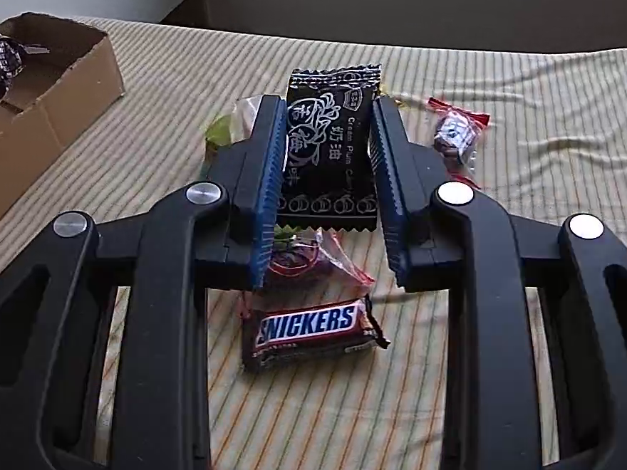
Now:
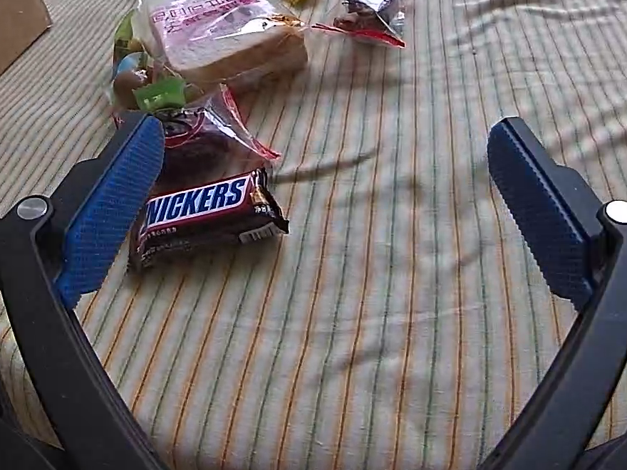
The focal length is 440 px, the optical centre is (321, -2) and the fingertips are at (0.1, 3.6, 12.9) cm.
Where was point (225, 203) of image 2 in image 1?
[339, 326]
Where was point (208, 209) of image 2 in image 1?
[324, 330]
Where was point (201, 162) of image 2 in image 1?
[305, 283]
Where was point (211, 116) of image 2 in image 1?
[323, 250]
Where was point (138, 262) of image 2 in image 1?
[255, 365]
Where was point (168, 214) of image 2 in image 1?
[288, 332]
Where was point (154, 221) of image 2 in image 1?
[275, 337]
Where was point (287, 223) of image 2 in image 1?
[386, 342]
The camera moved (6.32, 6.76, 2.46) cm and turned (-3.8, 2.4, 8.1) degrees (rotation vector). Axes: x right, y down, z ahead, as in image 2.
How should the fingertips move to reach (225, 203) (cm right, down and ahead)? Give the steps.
In image 1: (339, 326)
Lens distortion: too large to triangulate
Estimated depth ≈ 16.3 cm
Right of the camera ≈ -3.9 cm
Down from the camera ≈ 8.4 cm
From the fingertips = (right, down, depth) - fingertips = (-3.9, 8.4, 16.3) - (0.1, 3.6, 12.9) = (-4.0, 4.8, 3.4) cm
Between the fingers? no
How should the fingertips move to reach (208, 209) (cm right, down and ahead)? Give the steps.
In image 1: (324, 330)
Lens distortion: too large to triangulate
Estimated depth ≈ 16.2 cm
Right of the camera ≈ -4.7 cm
Down from the camera ≈ 8.7 cm
From the fingertips = (right, down, depth) - fingertips = (-4.7, 8.7, 16.2) - (0.1, 3.6, 12.9) = (-4.8, 5.1, 3.3) cm
Between the fingers? no
